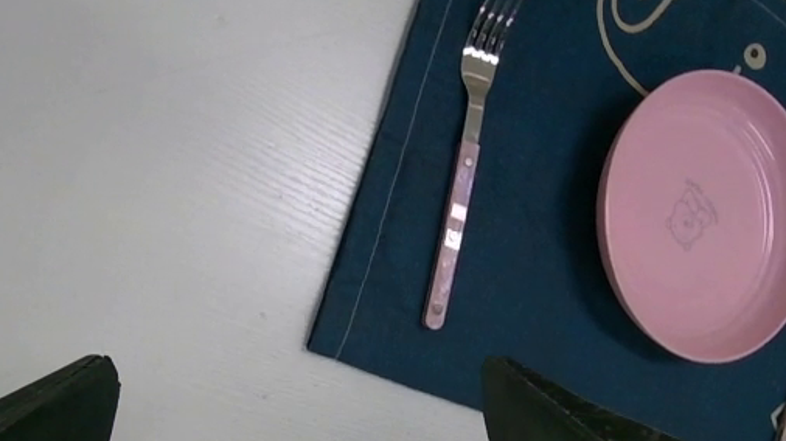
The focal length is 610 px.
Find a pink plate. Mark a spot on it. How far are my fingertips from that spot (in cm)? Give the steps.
Where the fingertips would meet: at (297, 368), depth ≈ 14.9 cm
Pink plate: at (706, 219), depth ≈ 43.6 cm
Forward = object depth − fingertip depth = 43.6 − 14.9 = 28.7 cm
Right of the fingertips ≈ 28.4 cm
Down from the fingertips ≈ -7.6 cm
Straight-line distance = √(forward² + right² + down²) = √(28.7² + 28.4² + (-7.6)²) = 41.1 cm
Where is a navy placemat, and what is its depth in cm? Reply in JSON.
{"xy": [532, 300], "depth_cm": 39.6}
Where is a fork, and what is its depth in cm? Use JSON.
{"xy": [497, 13], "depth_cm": 37.9}
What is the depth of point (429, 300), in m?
0.369
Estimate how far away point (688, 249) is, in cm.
43.2
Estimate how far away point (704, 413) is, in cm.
44.7
